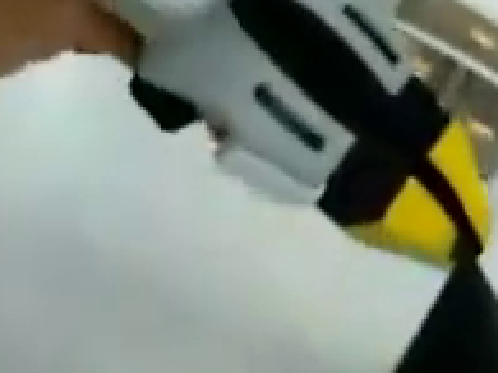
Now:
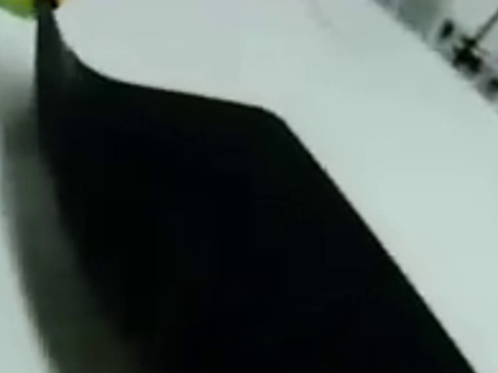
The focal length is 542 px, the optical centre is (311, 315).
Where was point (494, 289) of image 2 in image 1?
out of view
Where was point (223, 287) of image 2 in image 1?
out of view
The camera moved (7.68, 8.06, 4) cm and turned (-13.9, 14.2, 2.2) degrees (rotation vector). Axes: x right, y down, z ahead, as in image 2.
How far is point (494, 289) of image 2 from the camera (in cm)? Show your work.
In image 1: out of view, so can't triangulate
Estimated depth ≈ 34.6 cm
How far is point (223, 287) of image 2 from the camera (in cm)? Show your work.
In image 1: out of view, so can't triangulate
Estimated depth ≈ 17.9 cm
